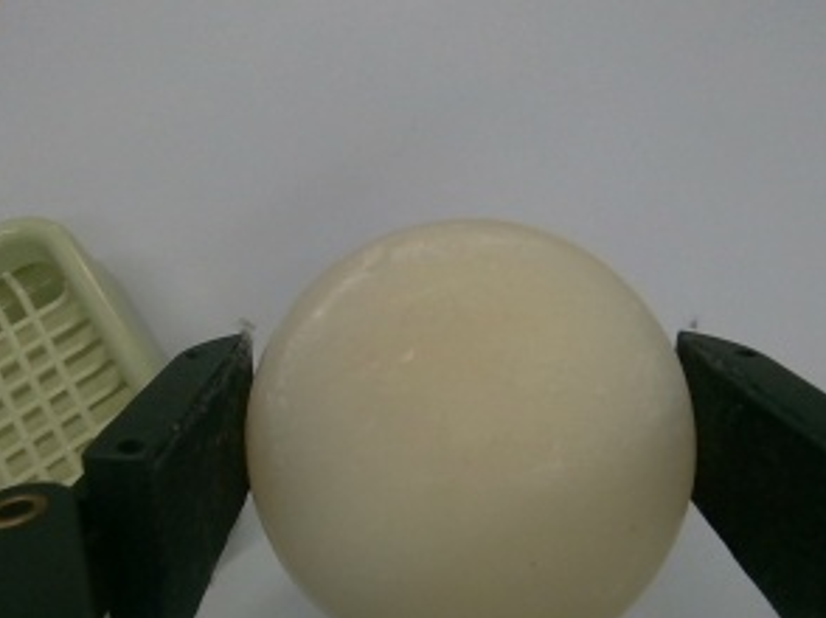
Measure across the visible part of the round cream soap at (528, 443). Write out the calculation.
Real size ≈ 6.2 cm
Edges: (248, 443), (692, 443)
Apparent size = 692 - 248 = 444 px
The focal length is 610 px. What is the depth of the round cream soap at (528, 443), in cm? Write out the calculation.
Depth = focal length × real size / apparent size = 610 × 6.2 / 444 = 8.5 cm
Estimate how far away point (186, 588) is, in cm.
7.3
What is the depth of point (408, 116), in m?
0.250
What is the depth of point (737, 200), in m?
0.224
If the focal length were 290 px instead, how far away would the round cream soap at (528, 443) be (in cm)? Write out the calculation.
Depth = focal length × real size / apparent size = 290 × 6.2 / 444 = 4.0 cm
